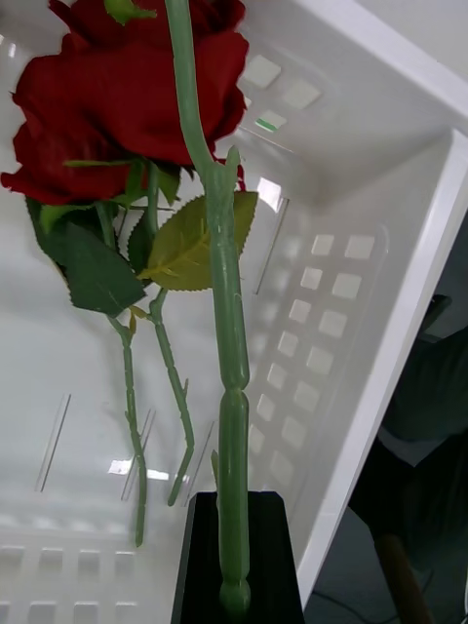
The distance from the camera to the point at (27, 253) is 24.0 cm.
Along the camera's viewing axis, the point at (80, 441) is 27.0 cm out.
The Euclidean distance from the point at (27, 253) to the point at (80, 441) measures 13.3 cm.
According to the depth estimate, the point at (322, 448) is 23.1 cm from the camera.
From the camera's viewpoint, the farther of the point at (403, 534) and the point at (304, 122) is the point at (403, 534).
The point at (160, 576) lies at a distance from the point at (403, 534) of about 62.0 cm.
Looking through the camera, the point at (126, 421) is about 27.8 cm away.
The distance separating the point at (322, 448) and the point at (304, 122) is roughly 20.0 cm.
